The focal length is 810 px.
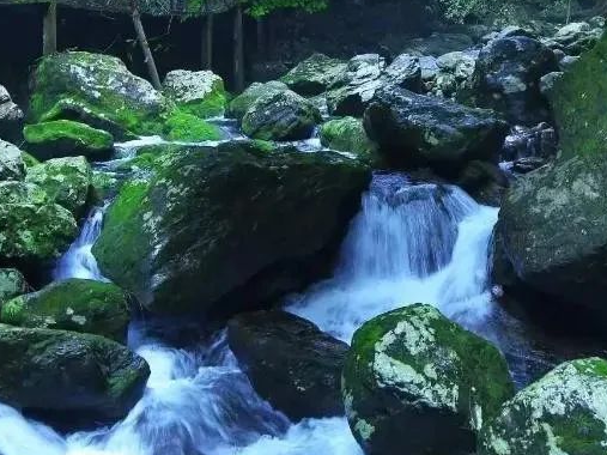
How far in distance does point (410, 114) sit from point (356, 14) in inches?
752

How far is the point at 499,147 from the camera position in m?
11.3

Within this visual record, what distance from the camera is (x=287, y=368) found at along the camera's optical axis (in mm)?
7472

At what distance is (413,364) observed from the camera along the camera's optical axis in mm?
6061

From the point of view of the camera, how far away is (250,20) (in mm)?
27839

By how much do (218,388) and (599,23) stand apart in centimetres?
1683

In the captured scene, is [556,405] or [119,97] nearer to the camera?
[556,405]

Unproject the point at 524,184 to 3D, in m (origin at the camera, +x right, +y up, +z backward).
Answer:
(2.26, 0.43, -8.24)

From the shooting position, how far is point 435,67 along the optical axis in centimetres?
1955

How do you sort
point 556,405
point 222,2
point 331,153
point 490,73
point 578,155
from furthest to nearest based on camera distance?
point 222,2 → point 490,73 → point 331,153 → point 578,155 → point 556,405

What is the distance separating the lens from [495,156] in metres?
11.4

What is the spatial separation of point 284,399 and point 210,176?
273cm

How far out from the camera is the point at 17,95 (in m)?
20.7

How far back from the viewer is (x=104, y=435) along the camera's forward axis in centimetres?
698

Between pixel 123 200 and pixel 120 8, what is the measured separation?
11357mm

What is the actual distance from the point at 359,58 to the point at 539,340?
15.4 m

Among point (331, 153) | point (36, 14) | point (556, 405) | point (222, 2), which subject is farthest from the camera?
point (222, 2)

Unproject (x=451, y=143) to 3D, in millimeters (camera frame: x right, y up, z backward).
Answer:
(1966, 1117, -10711)

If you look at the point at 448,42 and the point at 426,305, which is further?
the point at 448,42

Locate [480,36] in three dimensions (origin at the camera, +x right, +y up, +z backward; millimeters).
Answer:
(6042, 6509, -27554)

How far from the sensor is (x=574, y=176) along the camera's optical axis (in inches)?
304

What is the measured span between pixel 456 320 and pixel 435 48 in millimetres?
19633

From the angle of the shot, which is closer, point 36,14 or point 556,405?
point 556,405
